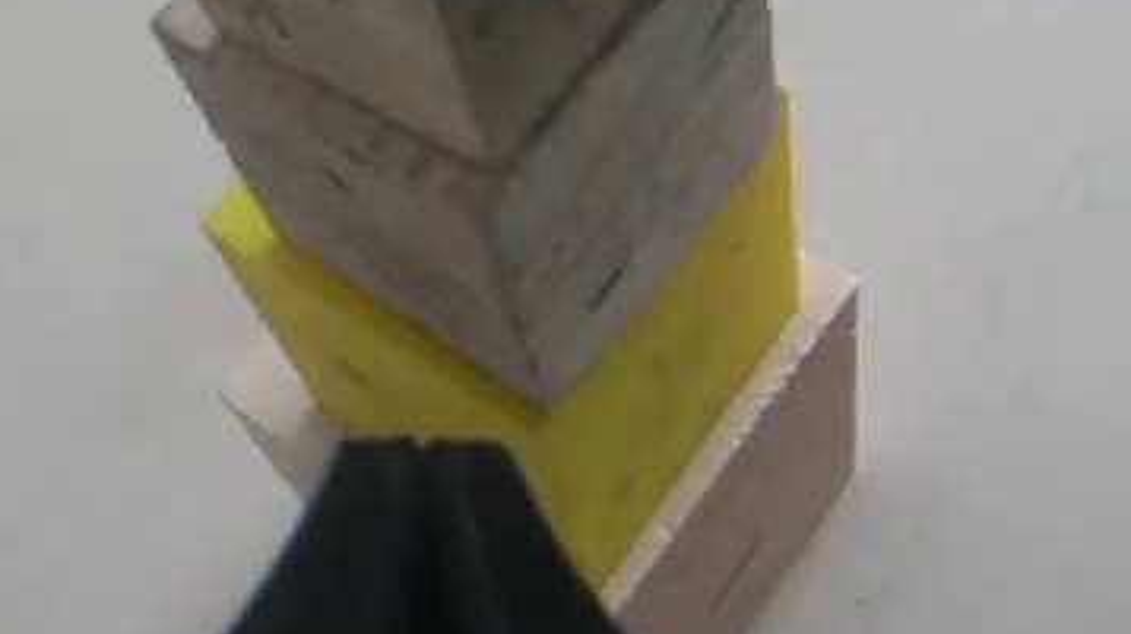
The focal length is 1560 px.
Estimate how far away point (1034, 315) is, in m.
0.33
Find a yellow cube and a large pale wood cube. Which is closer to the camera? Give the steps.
Yellow cube: at (603, 451), depth: about 21.3 cm
Large pale wood cube: at (527, 261), depth: about 16.8 cm
Depths: 16.8 < 21.3
Closer: large pale wood cube
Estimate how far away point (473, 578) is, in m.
0.09
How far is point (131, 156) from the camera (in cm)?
41.2
